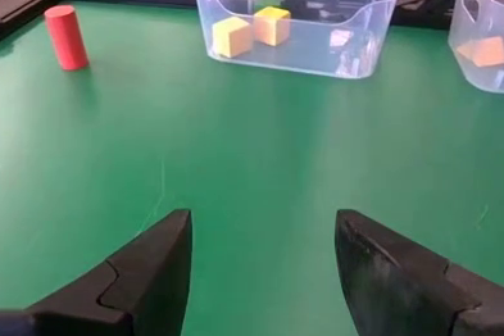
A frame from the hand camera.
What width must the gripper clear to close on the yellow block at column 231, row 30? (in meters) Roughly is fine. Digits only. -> 0.04
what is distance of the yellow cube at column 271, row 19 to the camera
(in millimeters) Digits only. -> 394
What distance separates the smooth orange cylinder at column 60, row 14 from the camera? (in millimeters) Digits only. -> 414
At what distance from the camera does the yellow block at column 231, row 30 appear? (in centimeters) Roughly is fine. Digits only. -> 41
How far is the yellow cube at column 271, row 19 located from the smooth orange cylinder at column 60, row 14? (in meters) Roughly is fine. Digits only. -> 0.21
